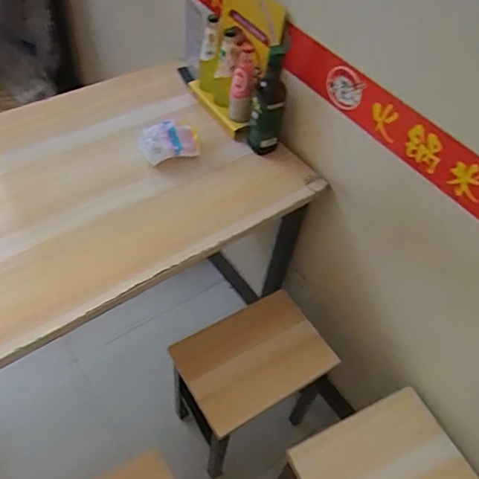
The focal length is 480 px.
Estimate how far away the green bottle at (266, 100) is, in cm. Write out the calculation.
Endpoints: (278, 45), (260, 155)
Actual size ≈ 24.1 cm
Size in the image = √((278 - 260)² + (155 - 45)²) = 111 px
Depth = focal length · actual size / size in the image = 480 · 24.1 / 111 = 104.2 cm
